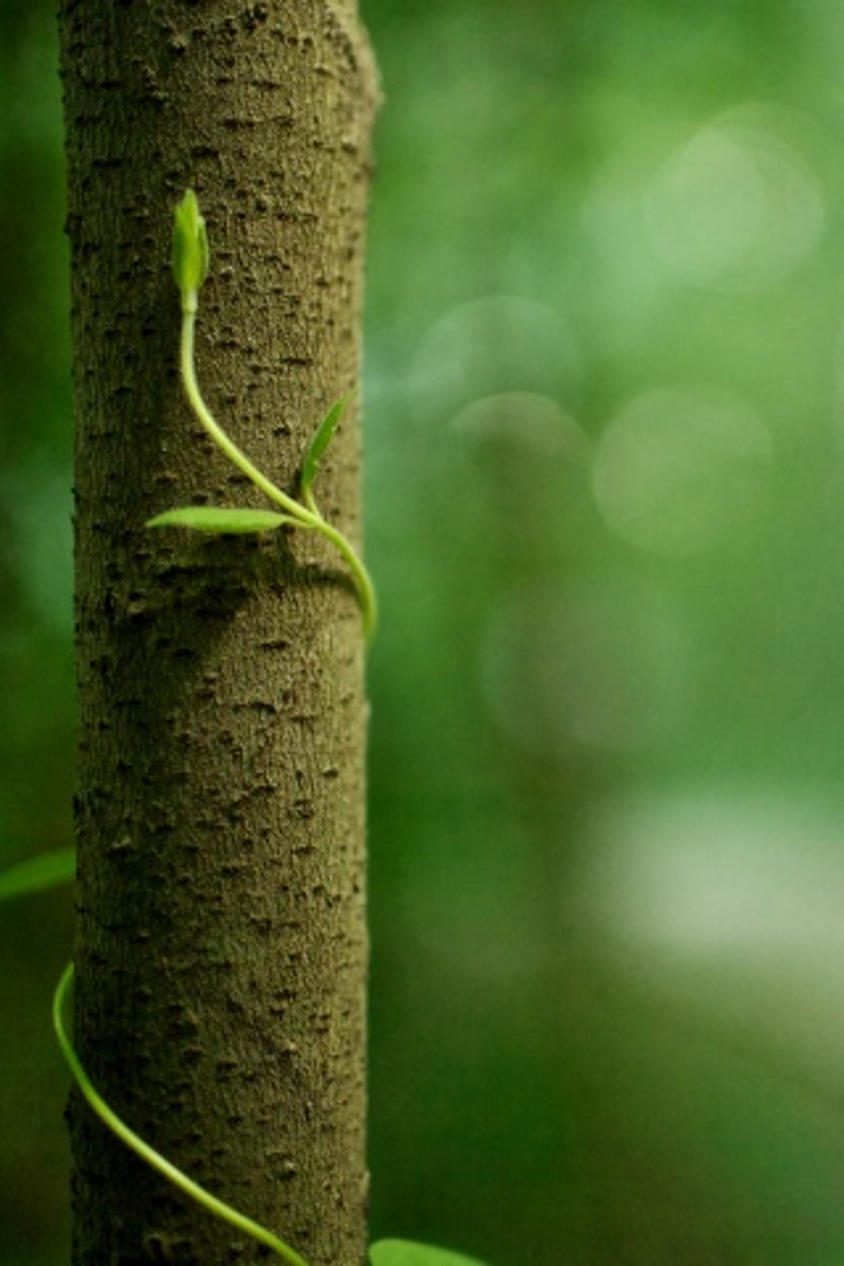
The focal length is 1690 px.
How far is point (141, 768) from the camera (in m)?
0.380
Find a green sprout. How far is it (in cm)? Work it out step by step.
Pixel: (249, 518)
Endpoints: (175, 217), (370, 634)
Span in pixels = sqrt((370 - 175)**2 + (634 - 217)**2) = 460 px
True span ~ 9.9 cm
Depth = focal length * true span / span in pixels = 1690 * 9.9 / 460 = 36.4 cm
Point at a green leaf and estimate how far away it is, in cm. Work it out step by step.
Pixel: (220, 520)
Endpoints: (149, 520), (291, 520)
Span in pixels = 291 - 149 = 142 px
True span ~ 3.0 cm
Depth = focal length * true span / span in pixels = 1690 * 3.0 / 142 = 35.7 cm
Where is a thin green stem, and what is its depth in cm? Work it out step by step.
Pixel: (262, 478)
Endpoints: (183, 294), (375, 621)
Span in pixels = sqrt((375 - 183)**2 + (621 - 294)**2) = 379 px
True span ~ 8.5 cm
Depth = focal length * true span / span in pixels = 1690 * 8.5 / 379 = 37.9 cm
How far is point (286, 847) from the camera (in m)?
0.384
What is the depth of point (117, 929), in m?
0.383
